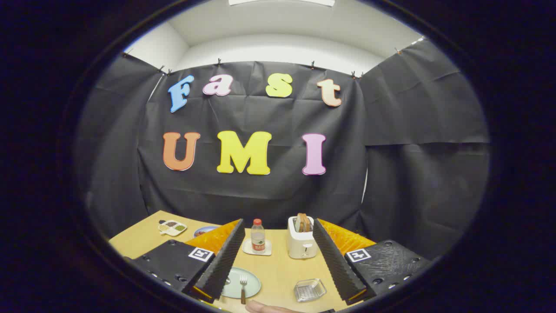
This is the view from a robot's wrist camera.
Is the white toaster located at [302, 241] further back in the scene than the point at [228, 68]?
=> no
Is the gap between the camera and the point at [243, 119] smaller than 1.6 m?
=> yes
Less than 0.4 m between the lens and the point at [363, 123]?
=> no
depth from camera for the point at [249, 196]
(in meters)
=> ~0.860 m
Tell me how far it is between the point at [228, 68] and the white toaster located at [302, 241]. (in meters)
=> ~1.466 m
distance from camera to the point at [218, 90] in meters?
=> ~0.879 m
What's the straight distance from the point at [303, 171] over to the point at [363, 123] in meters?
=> ~0.647 m
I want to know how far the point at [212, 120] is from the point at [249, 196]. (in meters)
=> ~0.648 m
